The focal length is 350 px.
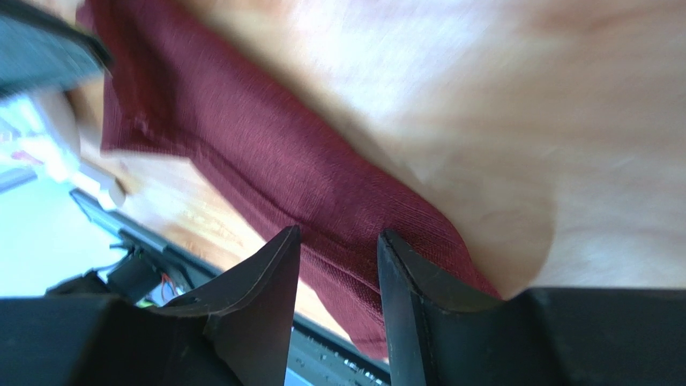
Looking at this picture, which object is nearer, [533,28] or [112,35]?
[533,28]

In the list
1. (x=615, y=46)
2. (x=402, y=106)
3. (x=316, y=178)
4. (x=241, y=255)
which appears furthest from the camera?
(x=241, y=255)

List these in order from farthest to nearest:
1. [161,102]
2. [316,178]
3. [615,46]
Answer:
[161,102] > [316,178] > [615,46]

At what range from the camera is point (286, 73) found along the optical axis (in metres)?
0.16

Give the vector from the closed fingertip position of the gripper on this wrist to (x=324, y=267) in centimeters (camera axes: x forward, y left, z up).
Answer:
(4.0, 0.7, -2.5)

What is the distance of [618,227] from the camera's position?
11.0 centimetres

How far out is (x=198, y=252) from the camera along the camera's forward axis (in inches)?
16.10

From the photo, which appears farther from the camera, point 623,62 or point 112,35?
point 112,35

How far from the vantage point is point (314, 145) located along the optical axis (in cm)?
15.9

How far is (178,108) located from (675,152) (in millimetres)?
216

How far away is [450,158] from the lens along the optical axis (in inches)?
5.21

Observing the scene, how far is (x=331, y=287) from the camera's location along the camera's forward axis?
0.21 m

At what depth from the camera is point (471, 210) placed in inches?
5.55

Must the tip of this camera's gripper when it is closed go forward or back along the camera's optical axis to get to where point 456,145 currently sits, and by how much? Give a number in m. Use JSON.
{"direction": "back", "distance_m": 0.022}

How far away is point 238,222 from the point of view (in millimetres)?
287

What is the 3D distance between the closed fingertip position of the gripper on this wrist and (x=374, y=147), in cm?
4.0

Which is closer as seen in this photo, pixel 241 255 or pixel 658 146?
pixel 658 146

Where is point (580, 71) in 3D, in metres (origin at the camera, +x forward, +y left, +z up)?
(0.092, -0.065, 0.033)

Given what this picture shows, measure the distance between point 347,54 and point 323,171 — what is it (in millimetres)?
53

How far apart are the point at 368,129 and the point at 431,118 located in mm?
29

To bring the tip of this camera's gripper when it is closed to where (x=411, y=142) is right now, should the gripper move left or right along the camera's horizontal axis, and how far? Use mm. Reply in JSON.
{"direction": "right", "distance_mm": 30}

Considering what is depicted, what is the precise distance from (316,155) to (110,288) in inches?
19.09

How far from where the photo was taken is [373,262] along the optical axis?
0.17 m

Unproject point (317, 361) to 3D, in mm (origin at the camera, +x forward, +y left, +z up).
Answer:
(370, 23, -183)

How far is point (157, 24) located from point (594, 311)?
0.21 m

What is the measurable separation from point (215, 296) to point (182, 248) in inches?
17.09

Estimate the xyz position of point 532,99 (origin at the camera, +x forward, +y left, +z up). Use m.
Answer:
(0.103, -0.058, 0.028)
